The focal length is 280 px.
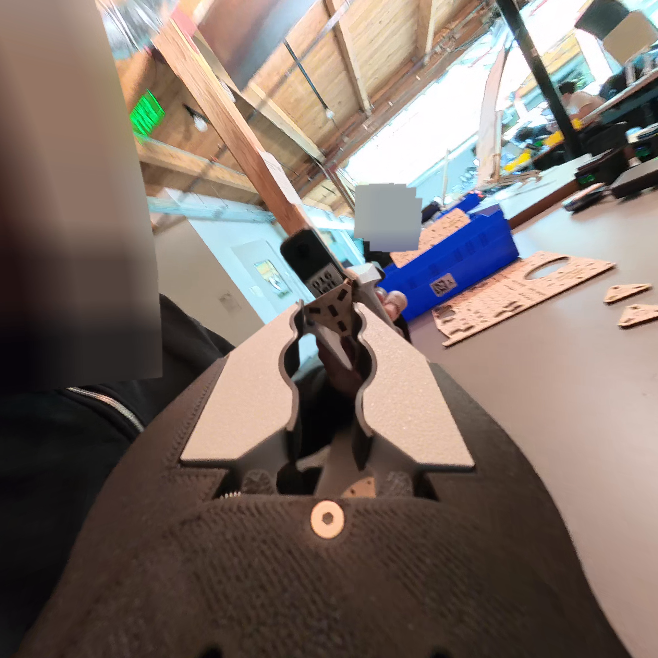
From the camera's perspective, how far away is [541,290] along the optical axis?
327 millimetres

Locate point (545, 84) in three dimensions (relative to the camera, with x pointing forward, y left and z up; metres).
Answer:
(1.205, -0.946, 1.068)

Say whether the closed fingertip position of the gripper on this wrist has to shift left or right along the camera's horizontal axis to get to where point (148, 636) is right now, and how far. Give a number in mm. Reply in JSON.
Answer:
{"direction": "left", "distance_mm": 25}

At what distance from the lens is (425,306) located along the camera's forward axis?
0.543m

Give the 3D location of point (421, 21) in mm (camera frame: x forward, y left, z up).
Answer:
(4235, -1412, 4719)

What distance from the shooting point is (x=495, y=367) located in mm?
261

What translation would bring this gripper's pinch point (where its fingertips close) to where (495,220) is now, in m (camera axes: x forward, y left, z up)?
(0.315, -0.281, 0.169)

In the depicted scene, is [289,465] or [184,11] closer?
[289,465]

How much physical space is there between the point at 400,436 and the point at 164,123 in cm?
431.5

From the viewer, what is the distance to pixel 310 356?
4.571 meters

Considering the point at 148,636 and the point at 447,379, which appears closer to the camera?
the point at 148,636

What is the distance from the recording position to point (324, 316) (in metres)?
0.153

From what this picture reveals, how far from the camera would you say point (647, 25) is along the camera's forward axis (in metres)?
1.628

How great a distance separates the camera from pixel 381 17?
12.267 ft

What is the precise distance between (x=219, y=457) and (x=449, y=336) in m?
0.360

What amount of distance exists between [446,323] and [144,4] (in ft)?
7.794

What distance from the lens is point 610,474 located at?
13.4 cm

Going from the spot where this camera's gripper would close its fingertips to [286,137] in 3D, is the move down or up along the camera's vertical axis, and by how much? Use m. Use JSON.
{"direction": "up", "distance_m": 3.338}

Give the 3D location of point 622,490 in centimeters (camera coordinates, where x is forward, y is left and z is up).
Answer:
(12.6, -13.4, -7.4)

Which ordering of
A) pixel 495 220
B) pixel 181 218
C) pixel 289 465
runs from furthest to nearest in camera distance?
pixel 181 218 > pixel 495 220 > pixel 289 465

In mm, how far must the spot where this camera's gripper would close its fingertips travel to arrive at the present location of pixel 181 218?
4901

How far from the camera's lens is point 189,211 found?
3971 millimetres

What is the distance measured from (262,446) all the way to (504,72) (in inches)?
57.05

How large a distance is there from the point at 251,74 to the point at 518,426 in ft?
8.886

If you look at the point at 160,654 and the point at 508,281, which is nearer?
the point at 160,654

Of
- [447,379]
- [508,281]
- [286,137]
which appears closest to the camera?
[447,379]

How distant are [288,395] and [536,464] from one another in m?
0.164
